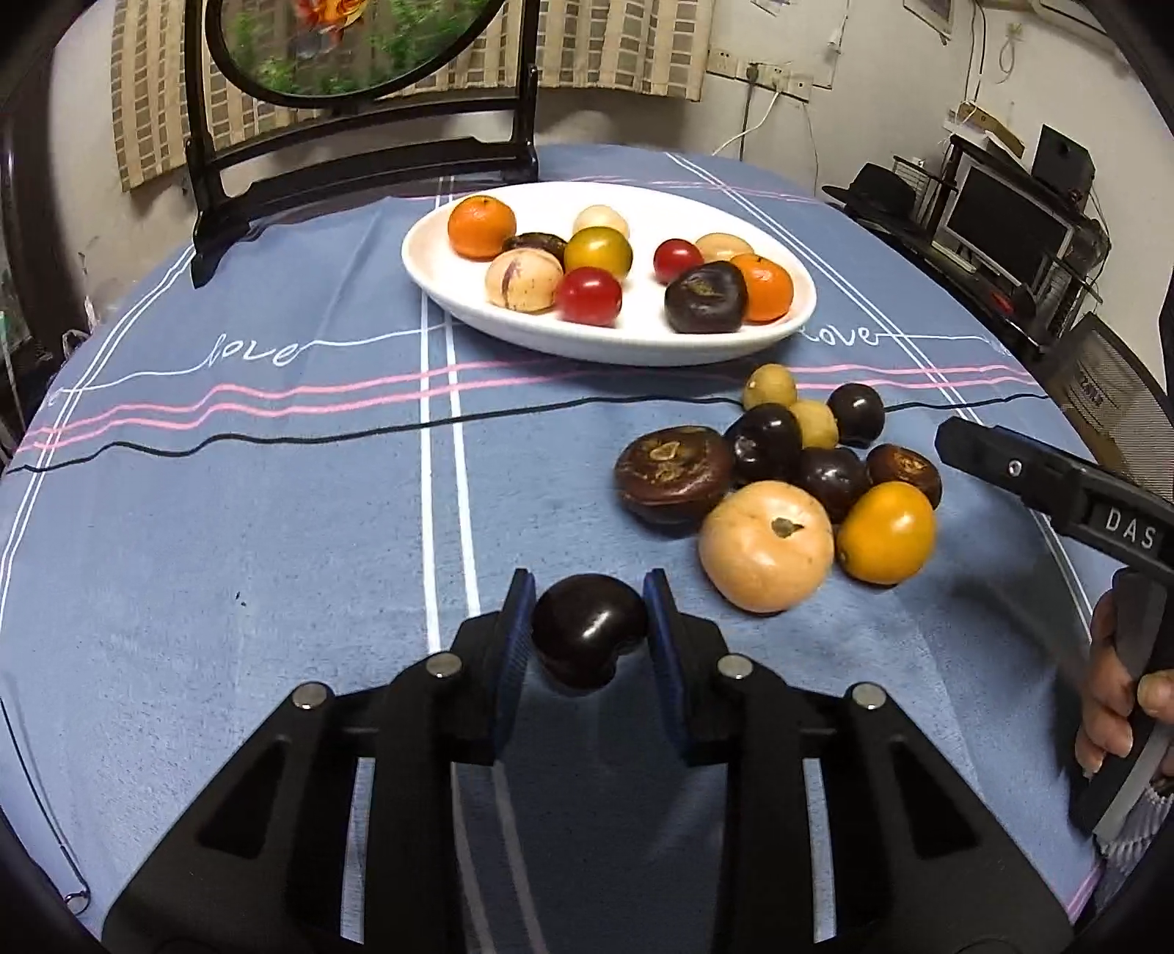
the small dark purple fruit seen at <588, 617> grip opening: 24 millimeters.
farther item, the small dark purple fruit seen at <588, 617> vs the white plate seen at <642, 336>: The white plate.
